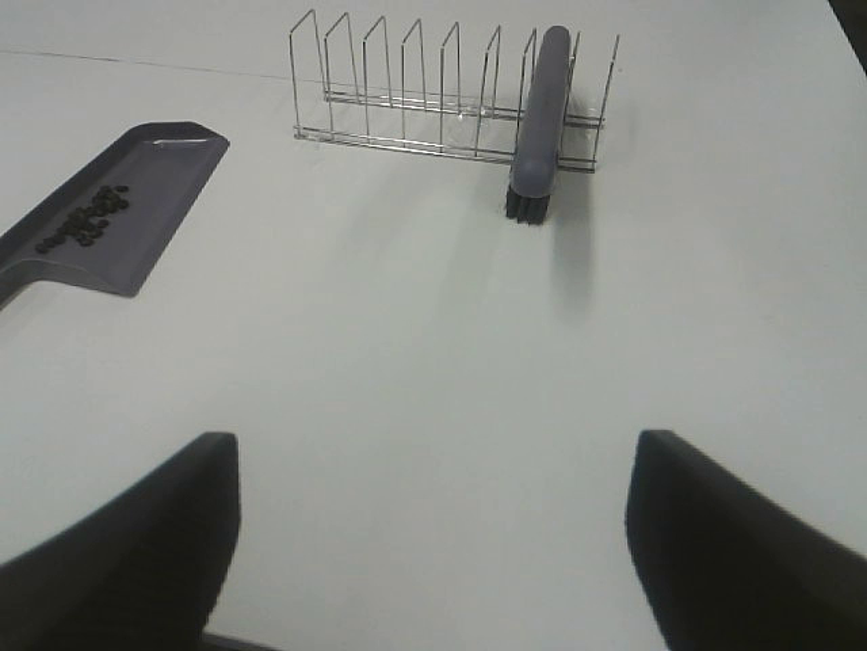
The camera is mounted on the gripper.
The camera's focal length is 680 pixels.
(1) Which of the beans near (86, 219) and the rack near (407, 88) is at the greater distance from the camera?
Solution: The rack
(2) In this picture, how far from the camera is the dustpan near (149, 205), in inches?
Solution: 23.2 inches
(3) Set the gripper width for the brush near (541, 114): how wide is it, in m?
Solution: 0.030 meters
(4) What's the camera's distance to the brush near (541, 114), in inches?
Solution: 19.7 inches
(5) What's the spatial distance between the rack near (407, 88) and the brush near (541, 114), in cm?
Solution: 28.1 centimeters
